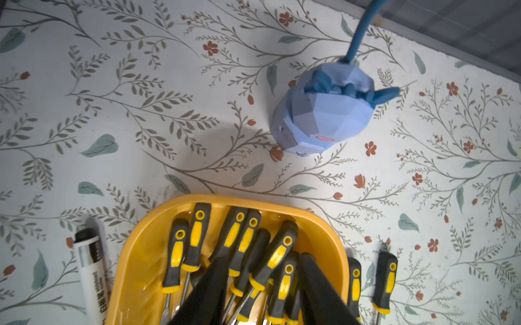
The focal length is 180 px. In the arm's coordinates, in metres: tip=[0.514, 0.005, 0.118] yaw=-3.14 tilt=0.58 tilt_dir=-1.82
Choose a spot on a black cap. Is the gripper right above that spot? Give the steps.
Black cap: at (85, 234)
Going straight down, the gripper lands at: (246, 225)
Offset right in the image ≈ -0.142 m
Offset up in the image ≈ -0.003 m
Image right, in the arm's axes = (cos(yaw), sin(yaw)) = (cos(-3.14), sin(-3.14)) = (-1.000, -0.002)
Image up, in the arm's axes = (-sin(yaw), cos(yaw)) = (0.002, -1.000)
Move = offset right × image right + offset up × image up = -0.142 × (-1.000, -0.002) + (-0.003) × (0.002, -1.000) = (0.142, 0.003) m
Target = tip + move = (0.514, 0.005) + (0.142, 0.003) = (0.656, 0.008) m
Length of the move = √(0.142² + 0.003²) = 0.142 m
Lined up (within 0.02 m)? 0.142 ≥ 0.02, so no
